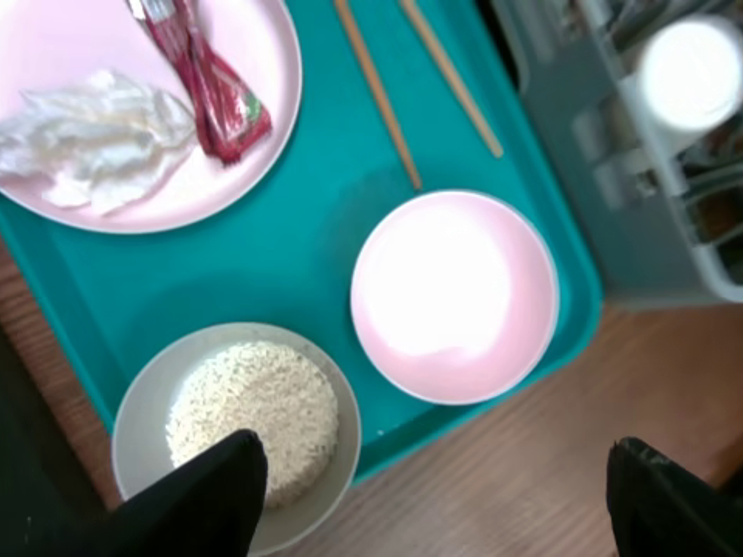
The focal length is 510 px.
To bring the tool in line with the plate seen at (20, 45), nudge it left.
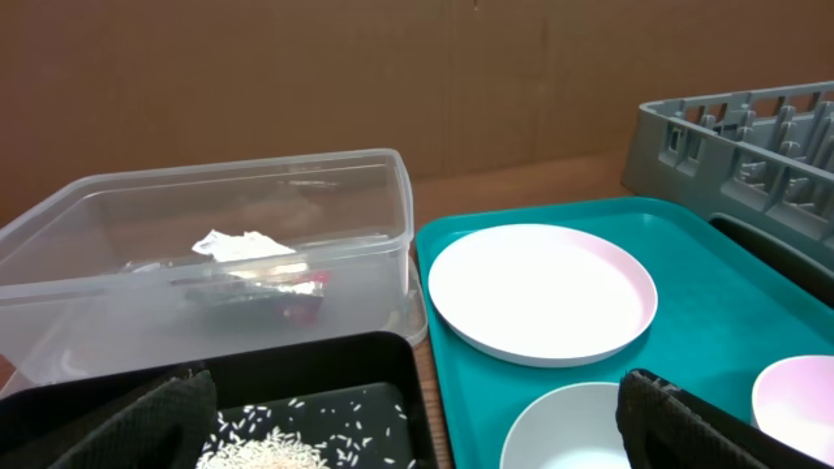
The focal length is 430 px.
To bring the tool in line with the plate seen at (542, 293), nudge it right.
